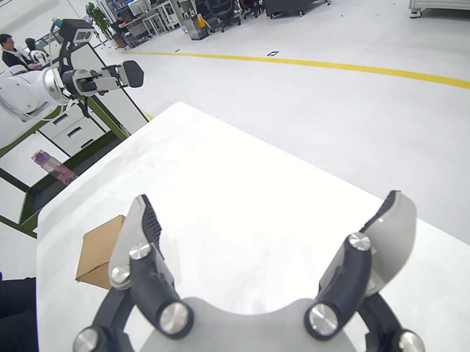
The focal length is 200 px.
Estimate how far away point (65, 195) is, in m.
0.553
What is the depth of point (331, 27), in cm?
239.5
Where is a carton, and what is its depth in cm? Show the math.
Position in the image: (99, 253)
Edges: (91, 284), (105, 223)
Apparent size = √((105 − 91)² + (284 − 223)²) = 63 px
Real size ≈ 9.5 cm
Distance = focal length × real size / apparent size = 200 × 9.5 / 63 = 30.2 cm
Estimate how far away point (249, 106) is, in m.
1.731
